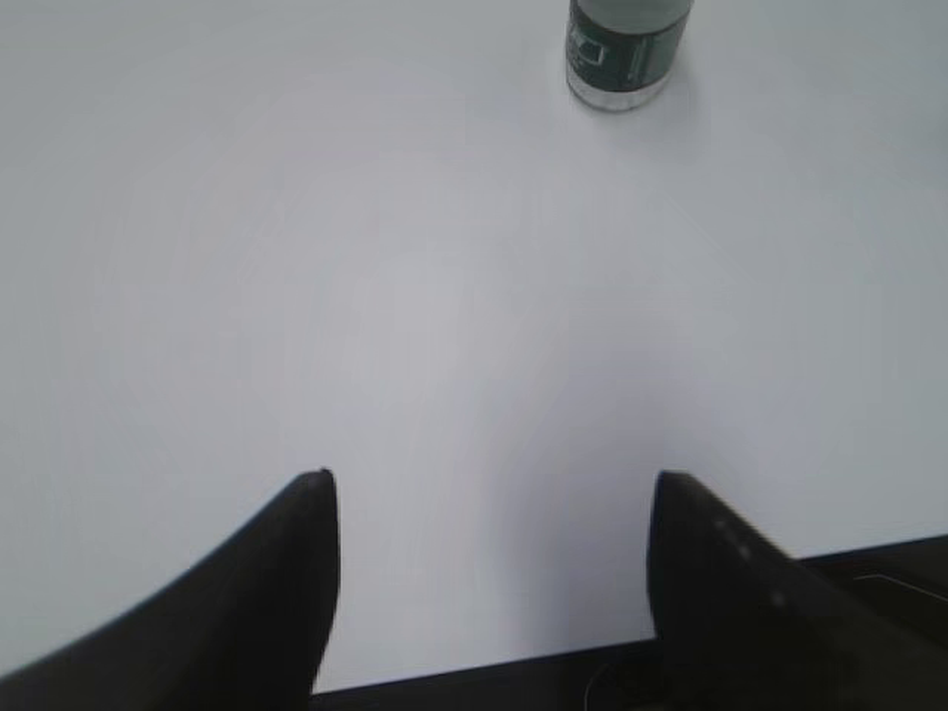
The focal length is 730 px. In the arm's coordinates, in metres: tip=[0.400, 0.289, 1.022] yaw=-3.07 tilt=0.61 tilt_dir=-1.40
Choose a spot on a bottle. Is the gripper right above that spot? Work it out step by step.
Bottle: pixel (619, 40)
Going straight down, the gripper lands at: (512, 522)
Error right in the image ≈ 0.051 m
Error up in the image ≈ 0.220 m
Image right, in the arm's axes = (cos(yaw), sin(yaw)) = (cos(-3.07), sin(-3.07)) = (-0.997, -0.072)
Image up, in the arm's axes = (-sin(yaw), cos(yaw)) = (0.072, -0.997)
Move = error right × image right + error up × image up = 0.051 × (-0.997, -0.072) + 0.220 × (0.072, -0.997) = (-0.035, -0.223) m
Goal = tip + move = (0.400, 0.289) + (-0.035, -0.223) = (0.365, 0.066) m
Length of the move = √((-0.035)² + (-0.223)²) = 0.226 m
Lined up (within 0.02 m)? 0.226 ≥ 0.02, so no
